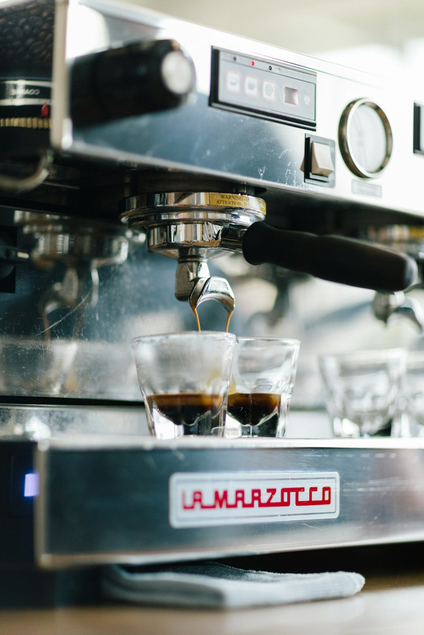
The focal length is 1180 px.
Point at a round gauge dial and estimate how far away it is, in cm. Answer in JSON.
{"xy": [365, 138], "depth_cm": 90.1}
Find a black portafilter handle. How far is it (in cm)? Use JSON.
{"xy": [330, 258], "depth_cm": 79.8}
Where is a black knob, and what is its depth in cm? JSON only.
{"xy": [130, 81], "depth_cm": 70.9}
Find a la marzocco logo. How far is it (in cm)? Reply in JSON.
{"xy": [252, 497], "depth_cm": 76.1}
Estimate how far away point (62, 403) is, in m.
0.922
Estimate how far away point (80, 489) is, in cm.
70.1
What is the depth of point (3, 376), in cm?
89.3
